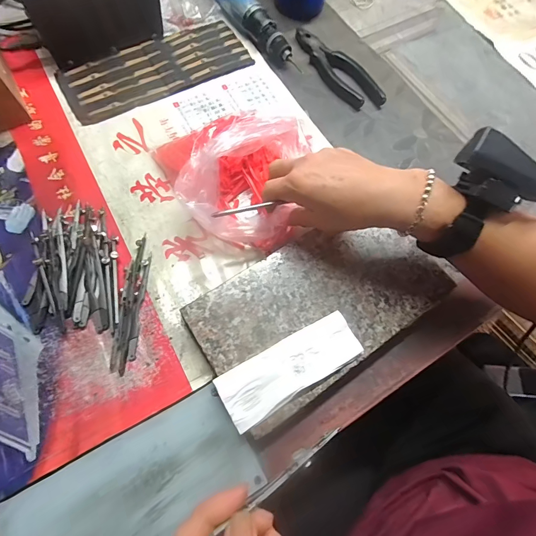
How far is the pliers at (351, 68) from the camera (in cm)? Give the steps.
Edge pixels: (297, 28), (378, 108)
Actual size across the line of sight ≈ 15.8 cm
Apparent size = √((378 − 297)² + (108 − 28)²) = 114 px
Focal length ≈ 330 px
Distance from the camera = focal length × actual size / apparent size = 330 × 15.8 / 114 = 45.7 cm
